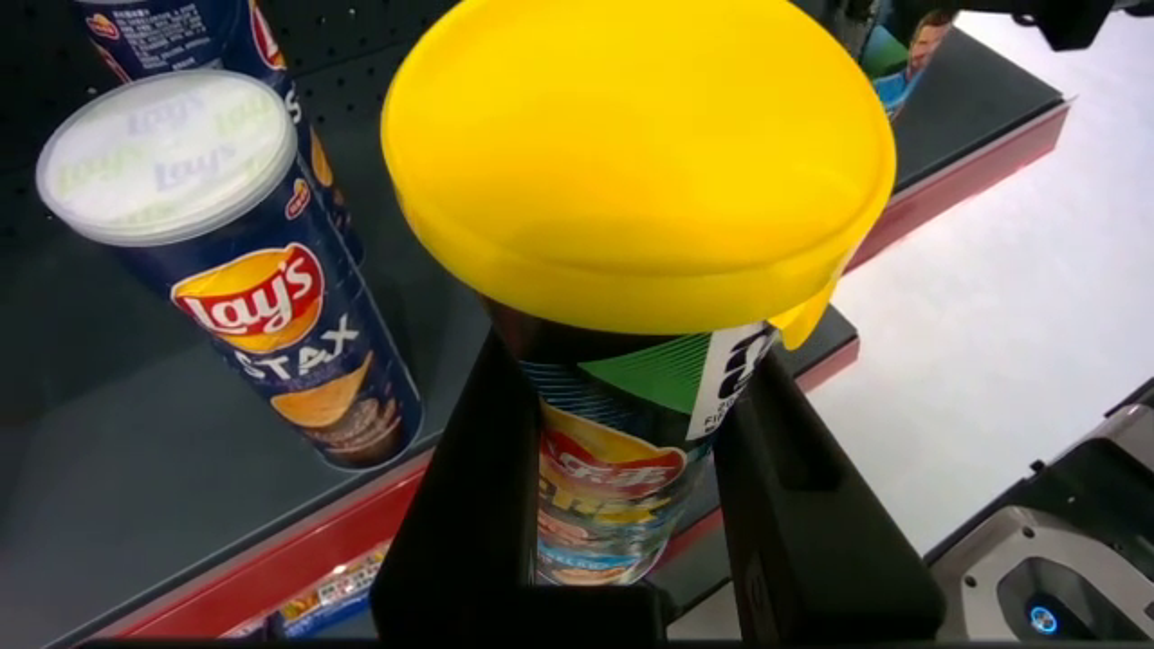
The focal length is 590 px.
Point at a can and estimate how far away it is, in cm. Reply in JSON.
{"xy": [174, 179], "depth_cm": 16.4}
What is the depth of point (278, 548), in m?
0.31
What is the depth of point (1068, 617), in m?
0.41
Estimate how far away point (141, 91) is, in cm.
18.5
